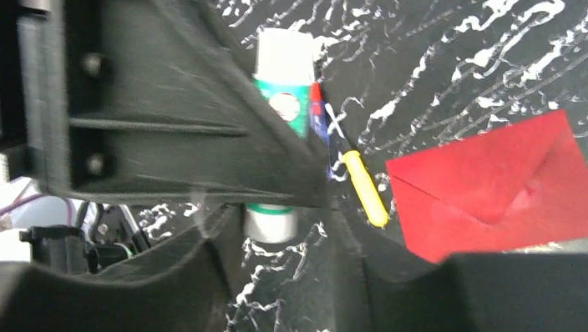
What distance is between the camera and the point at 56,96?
0.09 meters

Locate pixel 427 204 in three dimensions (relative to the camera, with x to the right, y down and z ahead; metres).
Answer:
(0.130, 0.038, 0.349)

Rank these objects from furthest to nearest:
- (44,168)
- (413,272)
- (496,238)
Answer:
(496,238)
(44,168)
(413,272)

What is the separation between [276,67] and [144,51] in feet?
0.13

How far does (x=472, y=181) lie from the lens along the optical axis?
1.094ft

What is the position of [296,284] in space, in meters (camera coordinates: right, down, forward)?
(0.003, 0.129, 0.399)

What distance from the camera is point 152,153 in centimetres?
11.5

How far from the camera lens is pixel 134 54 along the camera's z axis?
0.342ft

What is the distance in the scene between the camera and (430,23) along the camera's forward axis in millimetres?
391

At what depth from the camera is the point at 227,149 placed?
11.6 cm

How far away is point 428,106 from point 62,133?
0.34 metres

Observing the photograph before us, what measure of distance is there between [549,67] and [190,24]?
1.168ft

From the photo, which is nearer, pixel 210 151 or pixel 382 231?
pixel 210 151

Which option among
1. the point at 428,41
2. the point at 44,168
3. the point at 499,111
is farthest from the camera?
the point at 428,41

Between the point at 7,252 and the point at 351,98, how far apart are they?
39.8cm

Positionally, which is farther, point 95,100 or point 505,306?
point 95,100

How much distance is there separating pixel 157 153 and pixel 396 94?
0.33 m

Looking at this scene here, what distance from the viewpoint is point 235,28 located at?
0.53 m

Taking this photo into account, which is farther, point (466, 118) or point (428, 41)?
point (428, 41)

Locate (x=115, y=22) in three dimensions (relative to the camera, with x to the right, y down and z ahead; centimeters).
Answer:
(-5.0, -4.0, 10.1)

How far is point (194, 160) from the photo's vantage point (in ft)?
0.38

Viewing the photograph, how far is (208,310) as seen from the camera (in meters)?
0.09

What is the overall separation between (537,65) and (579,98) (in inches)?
1.84
